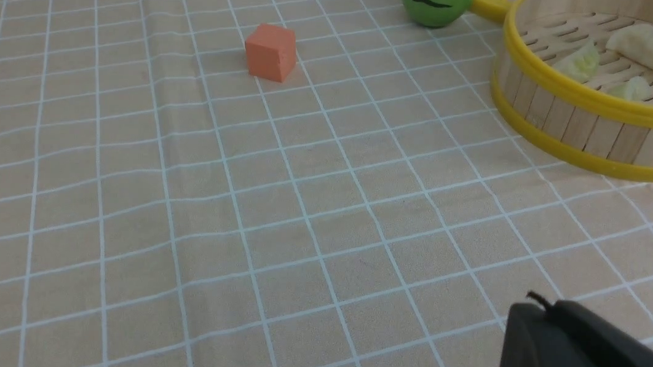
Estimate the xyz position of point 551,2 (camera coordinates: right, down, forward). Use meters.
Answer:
(0.222, -0.179, 0.557)

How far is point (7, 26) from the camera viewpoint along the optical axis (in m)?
0.590

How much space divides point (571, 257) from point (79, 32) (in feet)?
1.691

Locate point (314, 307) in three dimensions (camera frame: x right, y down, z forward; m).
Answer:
(-0.008, 0.080, 0.353)

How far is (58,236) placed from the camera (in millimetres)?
389

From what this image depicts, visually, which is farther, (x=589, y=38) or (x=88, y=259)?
(x=589, y=38)

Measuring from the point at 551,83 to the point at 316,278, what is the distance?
23.7cm

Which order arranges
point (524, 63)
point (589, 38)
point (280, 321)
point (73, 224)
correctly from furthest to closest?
point (589, 38) > point (524, 63) > point (73, 224) > point (280, 321)

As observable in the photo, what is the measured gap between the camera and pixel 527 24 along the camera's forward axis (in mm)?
556

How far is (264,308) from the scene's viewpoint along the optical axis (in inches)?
13.82

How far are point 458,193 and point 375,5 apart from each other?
11.93 inches

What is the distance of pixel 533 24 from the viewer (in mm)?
558

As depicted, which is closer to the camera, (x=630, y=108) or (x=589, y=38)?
(x=630, y=108)

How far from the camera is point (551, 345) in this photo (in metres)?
0.096

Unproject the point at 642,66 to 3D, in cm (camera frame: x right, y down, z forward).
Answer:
(28.1, -10.4, 49.9)

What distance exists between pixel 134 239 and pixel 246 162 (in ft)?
0.353

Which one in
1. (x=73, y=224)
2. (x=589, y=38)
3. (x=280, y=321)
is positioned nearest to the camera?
(x=280, y=321)

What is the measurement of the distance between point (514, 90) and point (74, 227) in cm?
36.4

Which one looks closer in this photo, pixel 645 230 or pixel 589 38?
pixel 645 230

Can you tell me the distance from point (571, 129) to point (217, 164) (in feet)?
0.922

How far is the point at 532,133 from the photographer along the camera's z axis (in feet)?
1.542

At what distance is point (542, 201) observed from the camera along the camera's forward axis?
429 mm

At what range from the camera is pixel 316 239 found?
394 mm
